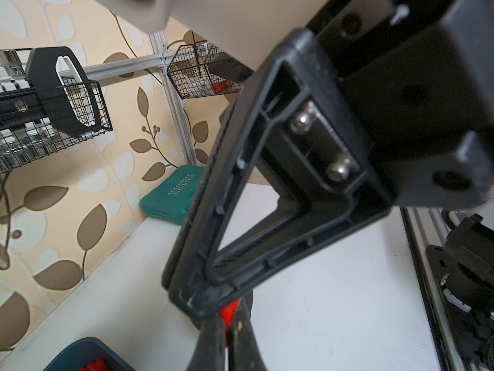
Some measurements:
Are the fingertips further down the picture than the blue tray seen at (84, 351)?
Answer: No.
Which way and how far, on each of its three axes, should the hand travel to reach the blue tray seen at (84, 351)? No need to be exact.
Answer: Estimate: 10 inches left, 12 inches down and 5 inches forward.
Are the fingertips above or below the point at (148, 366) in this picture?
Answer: In the picture, the fingertips are above the point at (148, 366).
